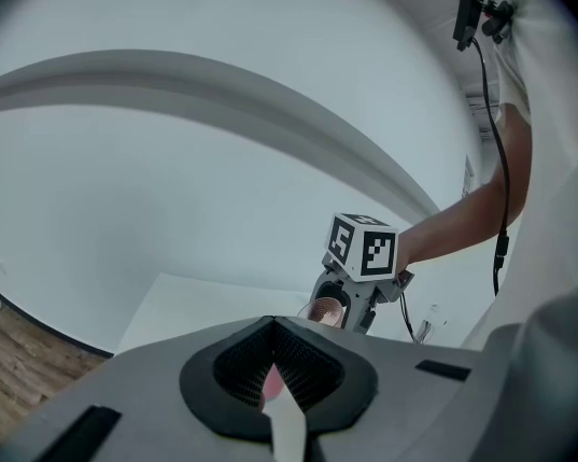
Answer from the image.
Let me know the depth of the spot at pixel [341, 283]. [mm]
255 mm

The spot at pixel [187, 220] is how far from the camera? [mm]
551 mm

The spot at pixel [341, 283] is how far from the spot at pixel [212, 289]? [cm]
48.4 cm

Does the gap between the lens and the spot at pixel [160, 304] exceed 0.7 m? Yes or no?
no

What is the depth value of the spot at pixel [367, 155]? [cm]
74.2 cm

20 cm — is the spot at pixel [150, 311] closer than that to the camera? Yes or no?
no

